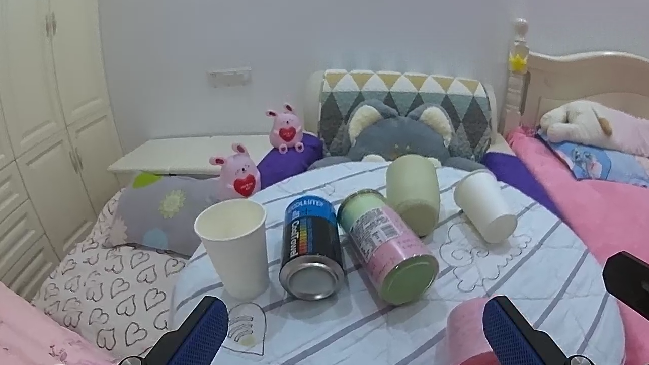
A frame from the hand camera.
The range from the camera to the pale green cup near 411,181 is 16 in.
Along its longest axis, the white paper cup near 247,256 measures 4 in.
The distance separating the white paper cup near 247,256 and the pale green cup near 411,181 is roughly 9 in.
